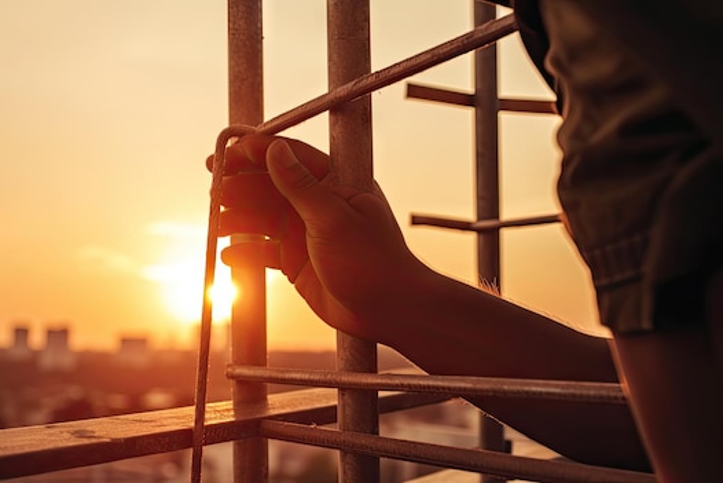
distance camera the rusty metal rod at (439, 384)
Around 87.4 cm
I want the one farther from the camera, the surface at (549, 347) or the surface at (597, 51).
The surface at (549, 347)
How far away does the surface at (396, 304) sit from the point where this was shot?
Around 96.2 cm
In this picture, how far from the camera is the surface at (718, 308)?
Around 60.1 cm
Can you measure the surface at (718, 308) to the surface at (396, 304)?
Around 38.2 cm
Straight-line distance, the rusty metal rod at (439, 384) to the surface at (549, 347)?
Around 9.5 cm
